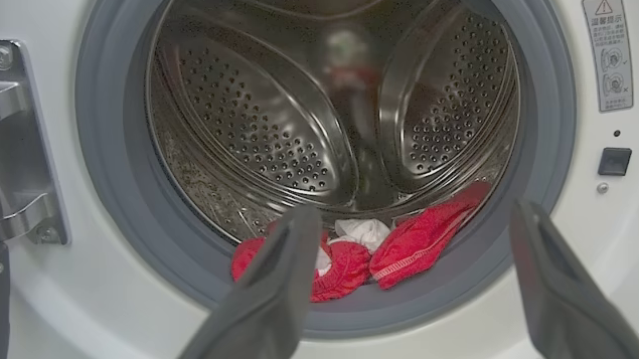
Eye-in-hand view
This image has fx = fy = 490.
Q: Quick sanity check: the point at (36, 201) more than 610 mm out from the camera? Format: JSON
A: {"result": false}
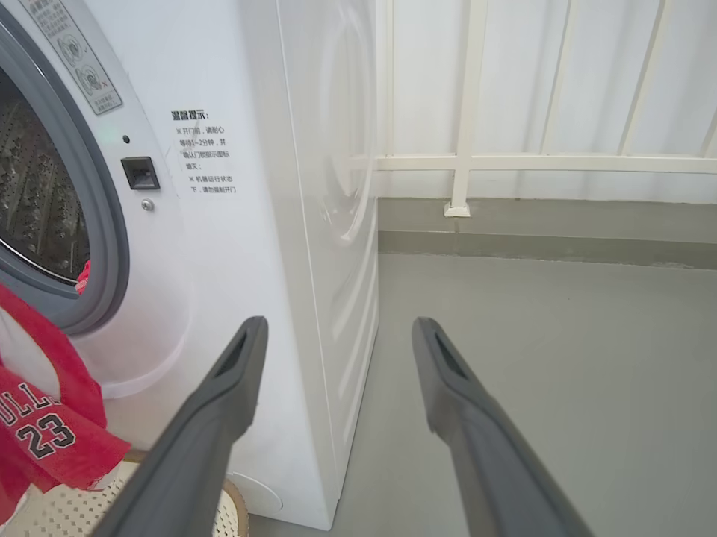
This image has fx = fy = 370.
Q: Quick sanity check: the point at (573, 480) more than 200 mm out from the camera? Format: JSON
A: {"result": true}
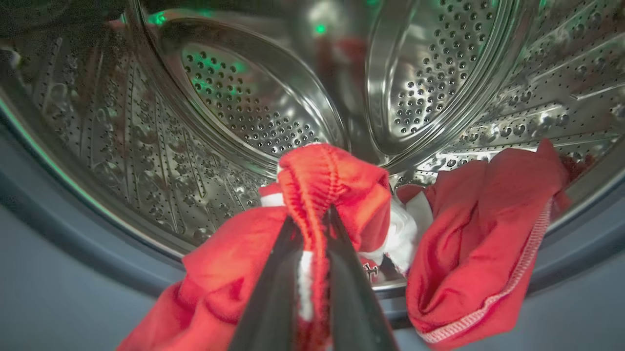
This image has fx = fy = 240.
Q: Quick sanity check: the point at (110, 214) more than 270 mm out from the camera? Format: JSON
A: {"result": false}
